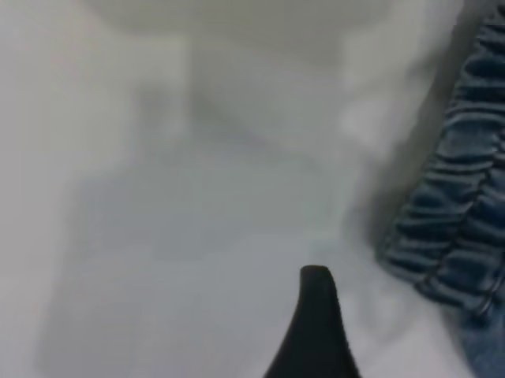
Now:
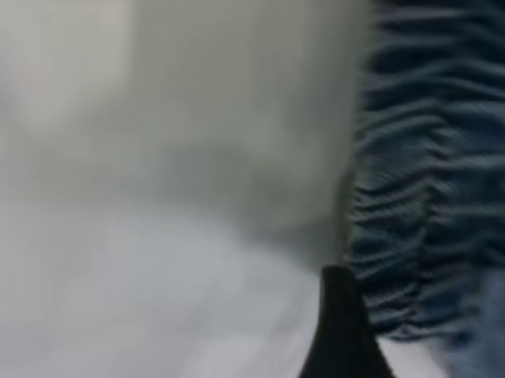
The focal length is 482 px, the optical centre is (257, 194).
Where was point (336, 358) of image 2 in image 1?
on the gripper
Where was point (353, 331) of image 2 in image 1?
on the gripper
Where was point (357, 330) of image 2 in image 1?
on the gripper
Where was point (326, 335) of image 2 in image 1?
on the gripper
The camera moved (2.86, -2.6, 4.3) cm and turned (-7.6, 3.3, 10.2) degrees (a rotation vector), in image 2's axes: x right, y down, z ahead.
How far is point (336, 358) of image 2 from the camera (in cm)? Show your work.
In image 1: it moves with the camera, so can't triangulate
Estimated depth ≈ 8.5 cm
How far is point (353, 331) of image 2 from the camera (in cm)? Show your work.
In image 1: it moves with the camera, so can't triangulate
Estimated depth ≈ 9.4 cm
